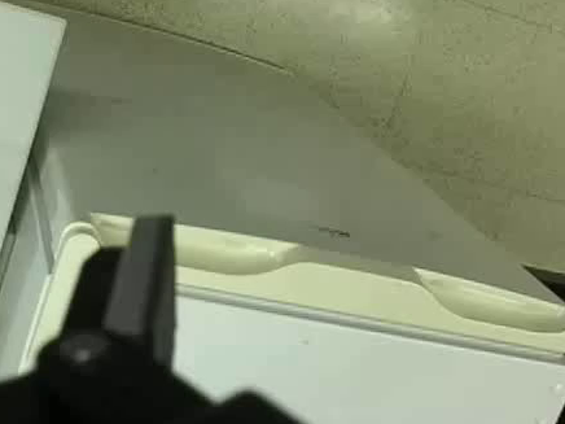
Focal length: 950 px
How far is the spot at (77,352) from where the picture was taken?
4.5in
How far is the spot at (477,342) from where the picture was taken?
32.7in
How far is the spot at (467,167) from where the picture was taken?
75.1in
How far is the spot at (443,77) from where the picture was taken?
71.5in
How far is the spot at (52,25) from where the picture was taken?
31.4in
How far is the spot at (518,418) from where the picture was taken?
34.1in
